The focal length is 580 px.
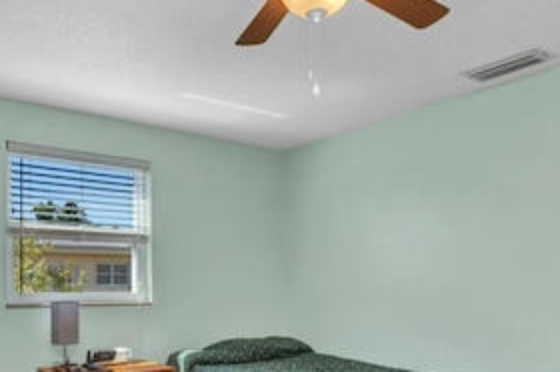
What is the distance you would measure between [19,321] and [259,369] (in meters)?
1.51

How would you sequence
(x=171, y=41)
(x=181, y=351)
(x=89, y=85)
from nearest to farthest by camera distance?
1. (x=171, y=41)
2. (x=89, y=85)
3. (x=181, y=351)

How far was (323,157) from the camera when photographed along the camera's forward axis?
14.9 feet

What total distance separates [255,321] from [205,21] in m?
2.59

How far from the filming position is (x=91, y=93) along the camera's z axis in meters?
3.38

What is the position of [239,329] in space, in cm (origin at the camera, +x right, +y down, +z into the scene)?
(-32, 112, 434)

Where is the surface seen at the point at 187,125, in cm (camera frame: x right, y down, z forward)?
(-66, -40, 407)

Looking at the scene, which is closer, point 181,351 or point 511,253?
point 511,253

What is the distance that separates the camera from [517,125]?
11.0 feet

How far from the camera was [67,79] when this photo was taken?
10.3 feet

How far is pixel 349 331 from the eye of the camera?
4087mm

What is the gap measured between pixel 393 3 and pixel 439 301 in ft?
7.13

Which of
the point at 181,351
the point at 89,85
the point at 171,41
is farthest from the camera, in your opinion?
the point at 181,351

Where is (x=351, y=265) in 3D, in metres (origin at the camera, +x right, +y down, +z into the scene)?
(0.50, 0.59, 4.17)

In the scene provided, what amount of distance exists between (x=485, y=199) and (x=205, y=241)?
6.34 feet

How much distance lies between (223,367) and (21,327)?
1.28m

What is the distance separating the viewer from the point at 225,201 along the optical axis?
4419 mm

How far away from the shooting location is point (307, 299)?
4463mm

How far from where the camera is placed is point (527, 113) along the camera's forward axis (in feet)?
10.8

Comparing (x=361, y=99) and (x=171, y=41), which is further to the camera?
(x=361, y=99)

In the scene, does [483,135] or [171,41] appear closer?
[171,41]

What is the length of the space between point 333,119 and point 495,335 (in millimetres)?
1734

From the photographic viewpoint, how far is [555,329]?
300cm
